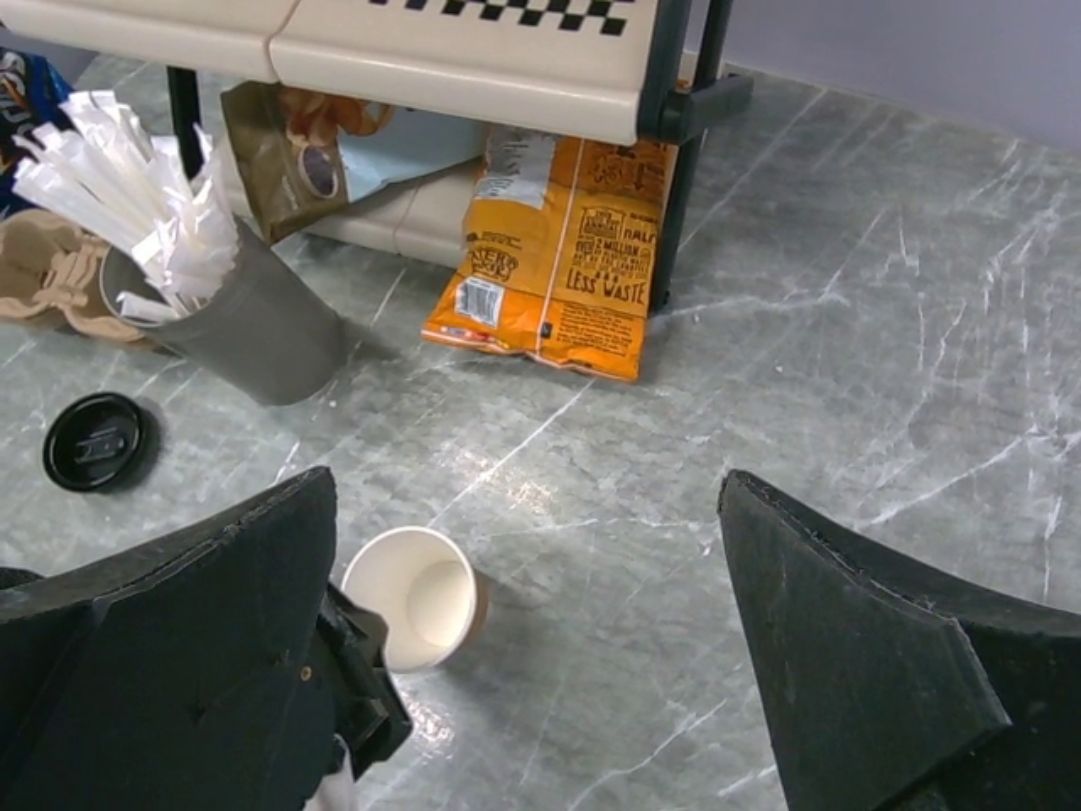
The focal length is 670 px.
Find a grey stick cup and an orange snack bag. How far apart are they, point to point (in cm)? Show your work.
Grey stick cup: at (267, 337), depth ≈ 49.5 cm
Orange snack bag: at (549, 286), depth ≈ 50.6 cm
Gap across the image ≈ 21.4 cm
Depth gap = 50.6 − 49.5 = 1.1 cm
Straight-line distance = √(gap across the image² + depth gap²) = √(21.4² + 1.1²) = 21.4 cm
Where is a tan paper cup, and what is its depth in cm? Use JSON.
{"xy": [411, 575], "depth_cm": 50.2}
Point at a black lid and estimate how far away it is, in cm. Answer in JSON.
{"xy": [103, 440], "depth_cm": 57.8}
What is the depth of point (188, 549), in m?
0.10
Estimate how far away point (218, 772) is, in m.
0.10
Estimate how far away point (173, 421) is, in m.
0.59
